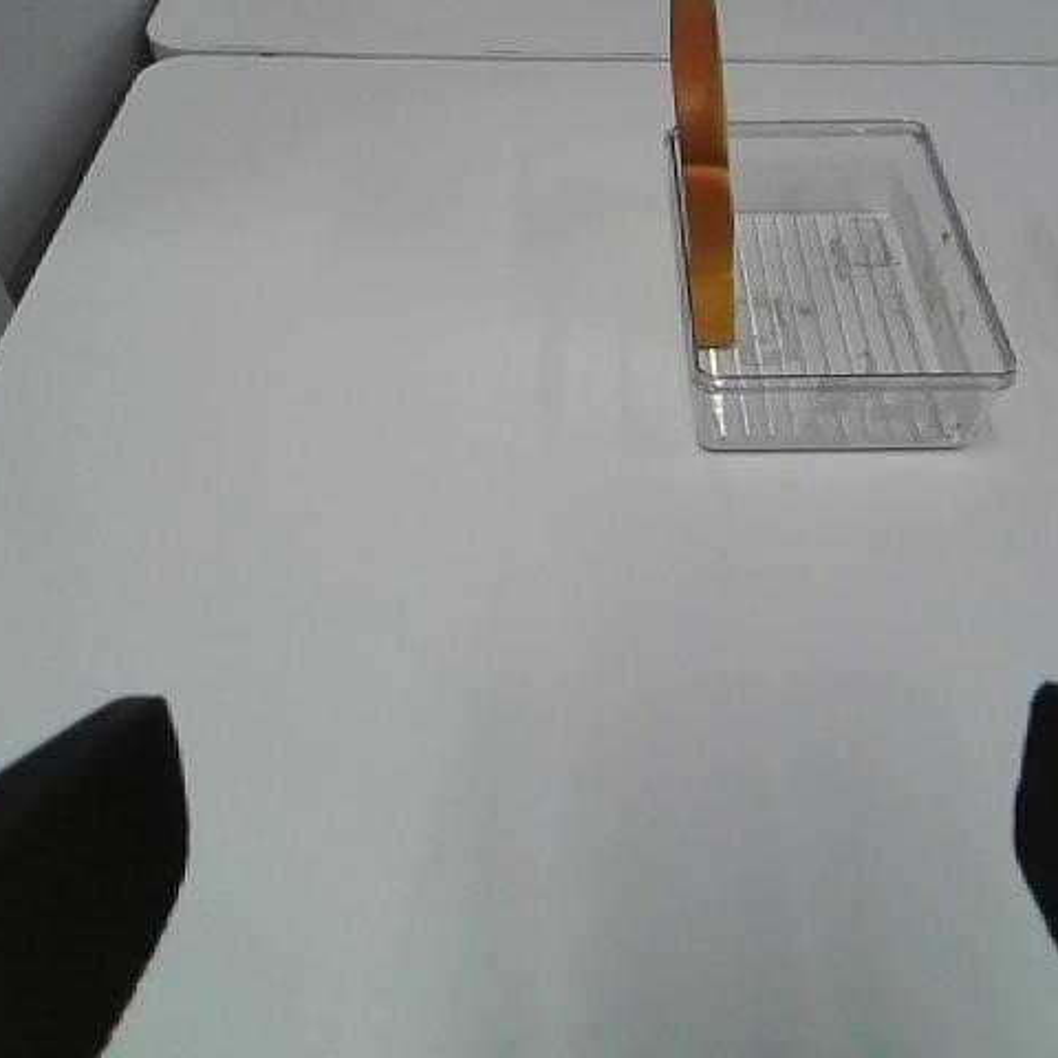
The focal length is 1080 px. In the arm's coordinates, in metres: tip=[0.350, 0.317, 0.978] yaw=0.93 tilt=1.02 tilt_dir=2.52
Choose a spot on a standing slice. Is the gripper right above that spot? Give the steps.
Standing slice: at (704, 179)
Spot straight below the gripper: below the picture
Gap right in the picture ≈ 0.041 m
Gap up in the picture ≈ 0.324 m
Picture right, in the arm's axes = (cos(yaw), sin(yaw)) = (cos(0.93), sin(0.93)) = (0.598, 0.802)
Picture up, in the arm's axes = (-sin(yaw), cos(yaw)) = (-0.802, 0.598)
Move = gap right × picture right + gap up × picture up = 0.041 × (0.598, 0.802) + 0.324 × (-0.802, 0.598) = (-0.235, 0.227) m
New position = tip + move = (0.350, 0.317) + (-0.235, 0.227) = (0.115, 0.544) m
Distance to move = √((-0.235)² + 0.227²) = 0.327 m
Lined up (within 0.02 m)? 0.327 ≥ 0.02, so no
